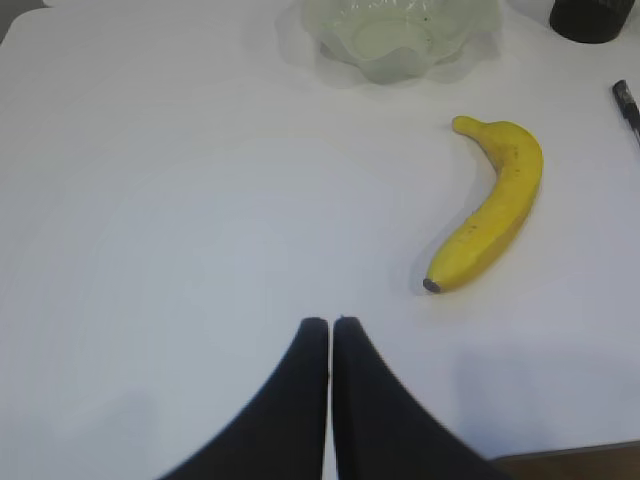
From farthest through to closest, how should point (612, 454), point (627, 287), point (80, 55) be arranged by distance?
point (80, 55), point (627, 287), point (612, 454)

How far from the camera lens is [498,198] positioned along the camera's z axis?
15.03 inches

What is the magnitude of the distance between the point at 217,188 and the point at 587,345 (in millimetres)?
317

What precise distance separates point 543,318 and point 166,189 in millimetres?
327

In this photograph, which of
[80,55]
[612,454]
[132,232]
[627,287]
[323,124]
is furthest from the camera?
[80,55]

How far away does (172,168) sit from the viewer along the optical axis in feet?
1.504

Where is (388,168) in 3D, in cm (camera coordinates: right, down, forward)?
(6.3, -5.1, 45.1)

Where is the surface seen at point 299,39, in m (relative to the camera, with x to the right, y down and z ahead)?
(-0.024, -0.214, 0.575)

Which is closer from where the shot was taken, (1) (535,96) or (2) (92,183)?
(2) (92,183)

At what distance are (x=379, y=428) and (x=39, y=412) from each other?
338mm

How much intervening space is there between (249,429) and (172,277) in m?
0.333

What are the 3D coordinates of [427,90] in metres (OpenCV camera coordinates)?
(0.112, -0.139, 0.514)

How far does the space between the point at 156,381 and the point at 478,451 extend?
0.709ft

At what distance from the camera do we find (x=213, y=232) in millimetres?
414

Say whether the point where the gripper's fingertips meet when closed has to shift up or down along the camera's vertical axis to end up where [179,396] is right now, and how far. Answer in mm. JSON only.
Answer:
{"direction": "down", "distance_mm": 85}

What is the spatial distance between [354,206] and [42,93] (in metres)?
0.363

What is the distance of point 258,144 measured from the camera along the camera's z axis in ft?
1.557

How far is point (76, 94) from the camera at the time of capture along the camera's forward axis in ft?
1.726

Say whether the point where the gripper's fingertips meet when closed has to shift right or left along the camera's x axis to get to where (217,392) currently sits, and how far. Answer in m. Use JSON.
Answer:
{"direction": "left", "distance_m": 0.072}

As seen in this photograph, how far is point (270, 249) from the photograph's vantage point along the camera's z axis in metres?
0.402

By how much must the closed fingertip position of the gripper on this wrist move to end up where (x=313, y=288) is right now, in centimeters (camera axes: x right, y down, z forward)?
(-0.7, 1.8, 25.9)

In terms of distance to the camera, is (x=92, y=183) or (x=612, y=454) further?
(x=92, y=183)

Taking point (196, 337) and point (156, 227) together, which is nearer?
point (196, 337)

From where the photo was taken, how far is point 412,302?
37.0cm

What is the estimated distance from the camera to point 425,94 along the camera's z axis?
51.0 centimetres

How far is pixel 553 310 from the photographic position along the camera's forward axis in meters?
0.363

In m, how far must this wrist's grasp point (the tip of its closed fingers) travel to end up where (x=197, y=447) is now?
0.238
